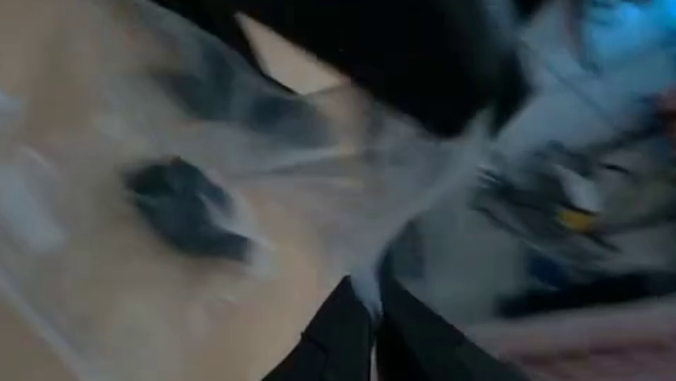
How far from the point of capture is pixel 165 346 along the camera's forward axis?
0.281 meters

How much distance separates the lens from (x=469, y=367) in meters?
0.063

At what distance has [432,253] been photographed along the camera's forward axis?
1.747 metres

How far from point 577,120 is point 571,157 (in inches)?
28.94

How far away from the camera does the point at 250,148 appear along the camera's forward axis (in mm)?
380

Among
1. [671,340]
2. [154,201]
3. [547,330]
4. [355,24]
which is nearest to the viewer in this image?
[355,24]

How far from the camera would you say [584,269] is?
2.501 metres

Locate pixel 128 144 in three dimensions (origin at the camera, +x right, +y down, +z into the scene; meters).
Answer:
(-0.140, -0.031, 0.304)

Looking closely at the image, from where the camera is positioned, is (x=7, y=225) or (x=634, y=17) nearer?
(x=7, y=225)

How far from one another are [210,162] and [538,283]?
86.15 inches

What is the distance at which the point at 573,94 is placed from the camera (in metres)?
3.506

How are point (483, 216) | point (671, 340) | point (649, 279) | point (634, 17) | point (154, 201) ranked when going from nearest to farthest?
point (154, 201) < point (671, 340) < point (649, 279) < point (483, 216) < point (634, 17)

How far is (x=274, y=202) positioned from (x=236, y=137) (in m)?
0.061

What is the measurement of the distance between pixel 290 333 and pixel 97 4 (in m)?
0.281

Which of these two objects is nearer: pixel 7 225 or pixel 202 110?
pixel 7 225

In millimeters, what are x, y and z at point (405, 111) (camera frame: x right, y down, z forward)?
(10, -12, 70)

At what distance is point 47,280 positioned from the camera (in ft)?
0.814

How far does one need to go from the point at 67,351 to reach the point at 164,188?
4.38 inches

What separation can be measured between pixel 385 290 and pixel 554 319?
0.897 m

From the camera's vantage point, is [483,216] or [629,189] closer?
[483,216]

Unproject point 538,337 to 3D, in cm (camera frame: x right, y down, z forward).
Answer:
(37.8, 27.8, 86.7)

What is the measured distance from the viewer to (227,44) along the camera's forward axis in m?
0.383

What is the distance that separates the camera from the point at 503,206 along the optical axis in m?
2.217
